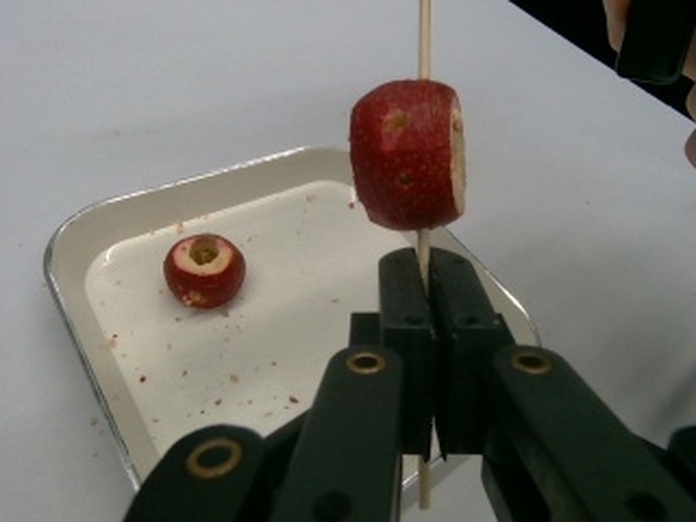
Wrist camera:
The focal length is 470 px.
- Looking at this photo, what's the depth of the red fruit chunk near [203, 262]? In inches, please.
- roughly 7.1in
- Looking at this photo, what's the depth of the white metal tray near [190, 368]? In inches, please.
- roughly 6.5in
